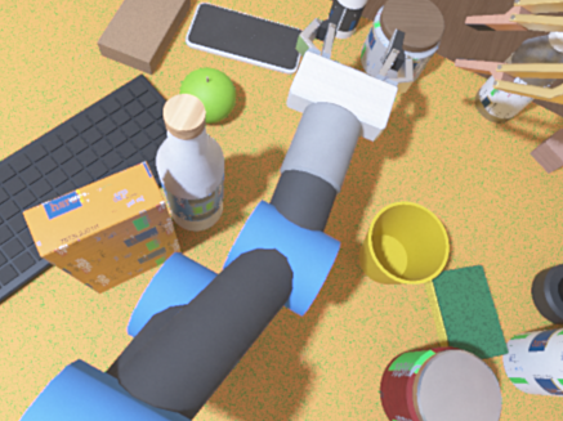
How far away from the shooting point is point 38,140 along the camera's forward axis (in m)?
0.577

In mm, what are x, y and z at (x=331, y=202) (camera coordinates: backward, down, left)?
(-434, -7, -44)

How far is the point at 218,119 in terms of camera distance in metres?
0.593

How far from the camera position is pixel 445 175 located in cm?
63.9

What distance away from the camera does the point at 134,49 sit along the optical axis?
0.607 meters

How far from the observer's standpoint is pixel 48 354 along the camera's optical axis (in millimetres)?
529

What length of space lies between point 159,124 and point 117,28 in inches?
5.20

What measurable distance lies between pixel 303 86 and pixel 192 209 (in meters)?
0.161

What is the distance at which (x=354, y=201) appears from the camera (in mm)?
615

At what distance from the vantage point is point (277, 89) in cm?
64.8

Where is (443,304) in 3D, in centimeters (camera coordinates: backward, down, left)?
(-56.0, 10.5, -18.1)

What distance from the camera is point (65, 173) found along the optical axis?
0.570 metres

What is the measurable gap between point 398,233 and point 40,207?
1.244ft

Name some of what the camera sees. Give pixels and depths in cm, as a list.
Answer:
- cup (403, 245): 59.8 cm
- box (106, 229): 38.3 cm

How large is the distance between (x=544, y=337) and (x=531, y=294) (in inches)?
3.82
